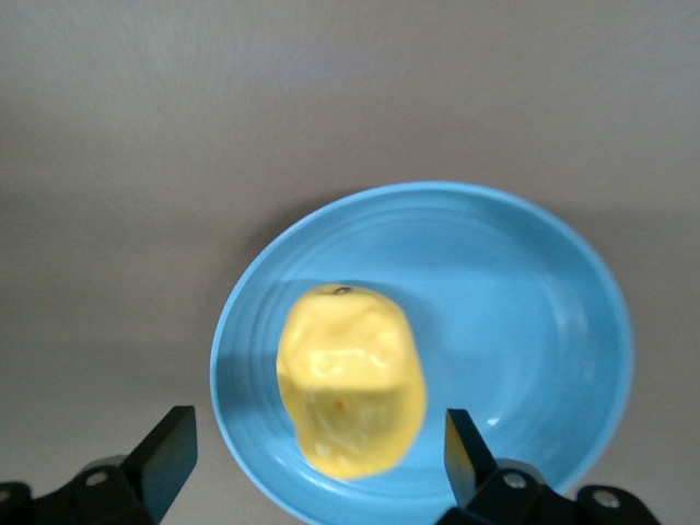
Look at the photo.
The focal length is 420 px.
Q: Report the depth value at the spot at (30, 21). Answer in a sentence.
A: The z-distance from the camera to the spot at (30, 21) is 0.175 m.
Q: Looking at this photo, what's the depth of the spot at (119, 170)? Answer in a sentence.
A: Measured from the camera, the spot at (119, 170) is 0.193 m away.
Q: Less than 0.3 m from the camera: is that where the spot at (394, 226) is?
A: yes
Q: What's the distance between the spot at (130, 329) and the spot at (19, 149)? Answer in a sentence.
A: distance from the spot at (130, 329) to the spot at (19, 149) is roughly 0.097 m
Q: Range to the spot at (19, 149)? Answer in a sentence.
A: Measured from the camera, the spot at (19, 149) is 0.190 m away.
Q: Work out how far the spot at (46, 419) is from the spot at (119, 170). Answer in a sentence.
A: The Euclidean distance from the spot at (46, 419) to the spot at (119, 170) measures 0.148 m.
